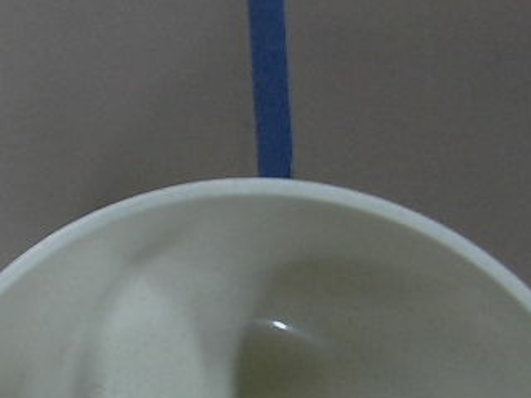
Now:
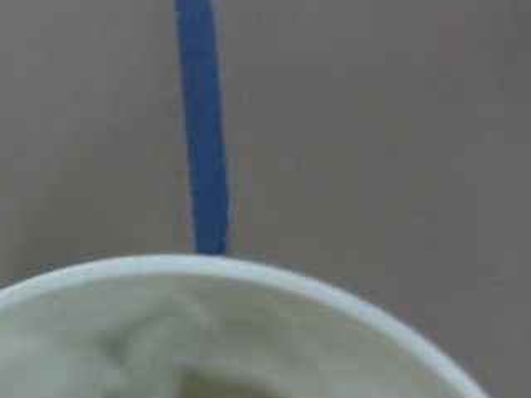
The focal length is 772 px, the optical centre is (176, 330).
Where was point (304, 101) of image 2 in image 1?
[368, 36]
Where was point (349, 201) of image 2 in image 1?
[410, 134]
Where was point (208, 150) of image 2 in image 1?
[273, 84]
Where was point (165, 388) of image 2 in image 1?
[228, 318]
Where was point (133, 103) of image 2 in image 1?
[201, 39]
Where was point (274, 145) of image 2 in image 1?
[338, 79]
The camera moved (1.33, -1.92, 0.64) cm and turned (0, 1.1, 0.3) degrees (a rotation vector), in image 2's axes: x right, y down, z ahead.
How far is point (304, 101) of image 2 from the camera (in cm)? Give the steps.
In image 1: (368, 36)
Lens distortion: small
Corrected for the turn = (368, 36) rotated by (0, -1.1, -0.3) degrees = (351, 36)
Disparity in y = 36 - 101 = -65 px
Pixels from centre = 36 - 330 = -294 px
Depth = (focal length × move down - pixels from centre × move ahead) / disparity = (772 × (-1.92) - (-294) × 0.64) / (-65) = (-1482.24 - (-188.16)) / (-65) = -1294.08 / (-65) = 19.9 cm
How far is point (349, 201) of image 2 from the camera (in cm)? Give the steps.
In image 1: (410, 134)
Lens distortion: small
Corrected for the turn = (410, 134) rotated by (0, -1.1, -0.3) degrees = (393, 134)
Disparity in y = 134 - 201 = -67 px
Pixels from centre = 134 - 330 = -196 px
Depth = (focal length × move down - pixels from centre × move ahead) / disparity = (772 × (-1.92) - (-196) × 0.64) / (-67) = (-1482.24 - (-125.44)) / (-67) = -1356.8 / (-67) = 20.3 cm
